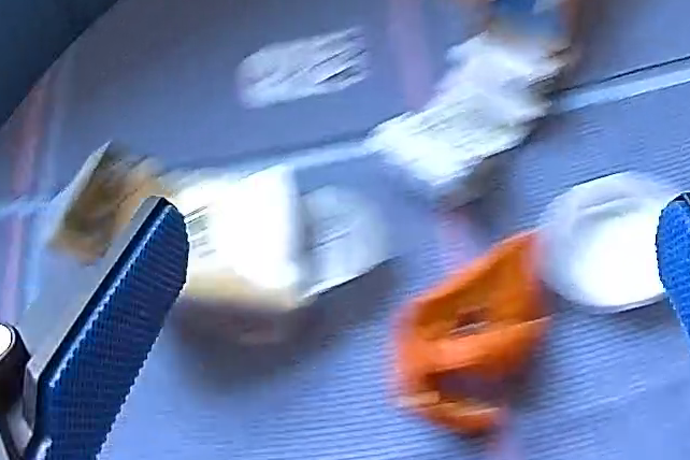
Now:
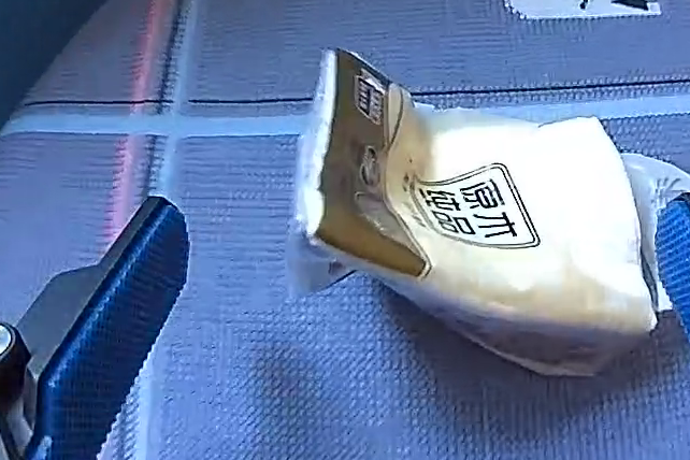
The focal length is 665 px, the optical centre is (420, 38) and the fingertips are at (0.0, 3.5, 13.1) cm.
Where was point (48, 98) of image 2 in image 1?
out of view
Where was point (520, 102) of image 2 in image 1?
[242, 162]
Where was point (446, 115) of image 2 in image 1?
[189, 176]
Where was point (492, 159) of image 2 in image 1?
[207, 201]
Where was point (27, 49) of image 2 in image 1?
out of view
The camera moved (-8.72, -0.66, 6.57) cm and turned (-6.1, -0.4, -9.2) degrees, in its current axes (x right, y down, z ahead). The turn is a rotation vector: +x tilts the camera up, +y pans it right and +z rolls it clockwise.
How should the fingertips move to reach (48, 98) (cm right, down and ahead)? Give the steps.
In image 1: out of view, so can't triangulate
Estimated depth ~ 16.4 cm
Right of the camera ~ -10.4 cm
Down from the camera ~ 1.7 cm
Offset = (right, down, depth) - fingertips = (-10.4, 1.7, 16.4) - (0.0, 3.5, 13.1) = (-10.4, -1.8, 3.3) cm
Between the fingers? no
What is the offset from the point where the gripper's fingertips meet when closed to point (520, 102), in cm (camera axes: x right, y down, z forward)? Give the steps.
In image 1: (242, 162)
Lens distortion: small
Corrected for the turn = (242, 162) rotated by (6.1, 0.4, 9.2) degrees = (237, 61)
Shift in x = 237 - 520 = -283 px
Pixels from centre = 237 - 420 = -183 px
Depth = (focal length * move right - pixels from centre * move ahead) / shift = (665 * (-8.72) - (-183) * 6.57) / (-283) = (-5798.8 - (-1202.31)) / (-283) = -4596.49 / (-283) = 16.2 cm
Right of the camera = (x - centre x) * depth / focal length = (520 - 420) * 16.2 / 665 = 2.4 cm
Down from the camera = (y - centre y) * depth / focal length = (102 - 38) * 16.2 / 665 = 1.6 cm
Offset = (right, down, depth) - fingertips = (2.4, 1.6, 16.2) - (0.0, 3.5, 13.1) = (2.4, -1.9, 3.1) cm
Between the fingers? no
